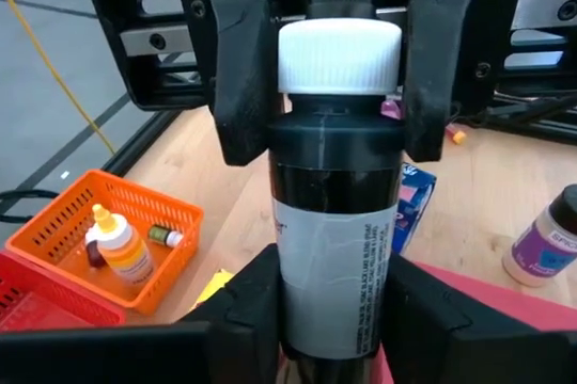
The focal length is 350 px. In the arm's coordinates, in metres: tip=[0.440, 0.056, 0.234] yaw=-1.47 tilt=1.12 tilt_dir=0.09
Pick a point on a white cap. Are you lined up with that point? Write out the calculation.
White cap: at (338, 56)
Spot straight below the gripper: (325, 255)
Error right in the image ≈ -0.003 m
Error up in the image ≈ 0.003 m
Image right, in the arm's axes = (cos(yaw), sin(yaw)) = (cos(-1.47), sin(-1.47)) = (0.101, -0.995)
Image up, in the arm's axes = (-sin(yaw), cos(yaw)) = (0.995, 0.101)
Move = error right × image right + error up × image up = -0.003 × (0.101, -0.995) + 0.003 × (0.995, 0.101) = (0.003, 0.003) m
Goal = tip + move = (0.440, 0.056) + (0.003, 0.003) = (0.443, 0.059) m
Distance to move = √(0.003² + 0.003²) = 0.004 m
Lined up (within 0.02 m)? 0.004 < 0.02, so yes
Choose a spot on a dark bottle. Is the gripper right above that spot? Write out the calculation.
Dark bottle: at (334, 213)
Spot straight below the gripper: (325, 255)
Error right in the image ≈ -0.003 m
Error up in the image ≈ -0.015 m, after correcting for the viewing angle (in raw pixels, the point is above the landing spot)
Image right, in the arm's axes = (cos(yaw), sin(yaw)) = (cos(-1.47), sin(-1.47)) = (0.101, -0.995)
Image up, in the arm's axes = (-sin(yaw), cos(yaw)) = (0.995, 0.101)
Move = error right × image right + error up × image up = -0.003 × (0.101, -0.995) + (-0.015) × (0.995, 0.101) = (-0.015, 0.001) m
Goal = tip + move = (0.440, 0.056) + (-0.015, 0.001) = (0.425, 0.057) m
Distance to move = √((-0.015)² + 0.001²) = 0.015 m
Lined up (within 0.02 m)? 0.015 < 0.02, so yes
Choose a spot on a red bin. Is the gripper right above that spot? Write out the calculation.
Red bin: at (13, 309)
Spot straight below the gripper: (325, 255)
Error right in the image ≈ -0.273 m
Error up in the image ≈ 0.087 m, after correcting for the viewing angle (in raw pixels, the point is below the landing spot)
Image right, in the arm's axes = (cos(yaw), sin(yaw)) = (cos(-1.47), sin(-1.47)) = (0.101, -0.995)
Image up, in the arm's axes = (-sin(yaw), cos(yaw)) = (0.995, 0.101)
Move = error right × image right + error up × image up = -0.273 × (0.101, -0.995) + 0.087 × (0.995, 0.101) = (0.059, 0.280) m
Goal = tip + move = (0.440, 0.056) + (0.059, 0.280) = (0.499, 0.336) m
Distance to move = √(0.059² + 0.280²) = 0.286 m
Lined up (within 0.02 m)? 0.286 ≥ 0.02, so no
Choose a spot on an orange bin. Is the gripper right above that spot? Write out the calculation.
Orange bin: at (66, 218)
Spot straight below the gripper: (325, 255)
Error right in the image ≈ -0.244 m
Error up in the image ≈ 0.171 m
Image right, in the arm's axes = (cos(yaw), sin(yaw)) = (cos(-1.47), sin(-1.47)) = (0.101, -0.995)
Image up, in the arm's axes = (-sin(yaw), cos(yaw)) = (0.995, 0.101)
Move = error right × image right + error up × image up = -0.244 × (0.101, -0.995) + 0.171 × (0.995, 0.101) = (0.146, 0.260) m
Goal = tip + move = (0.440, 0.056) + (0.146, 0.260) = (0.586, 0.316) m
Distance to move = √(0.146² + 0.260²) = 0.298 m
Lined up (within 0.02 m)? 0.298 ≥ 0.02, so no
